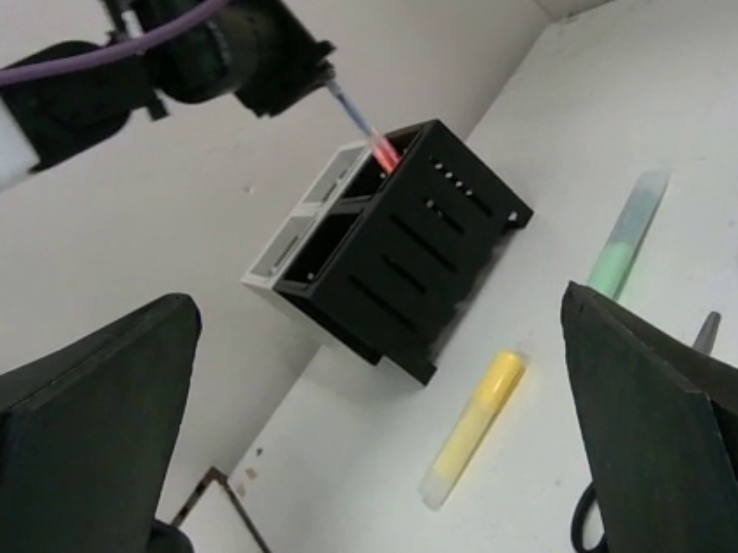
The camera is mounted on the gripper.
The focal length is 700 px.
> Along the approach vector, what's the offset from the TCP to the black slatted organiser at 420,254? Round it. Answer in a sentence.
Ignoring sideways offset, the black slatted organiser at 420,254 is ahead of the fingertips along the approach axis by 27cm.
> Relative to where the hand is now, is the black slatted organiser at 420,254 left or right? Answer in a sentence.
With respect to the fingers, the black slatted organiser at 420,254 is located on the right.
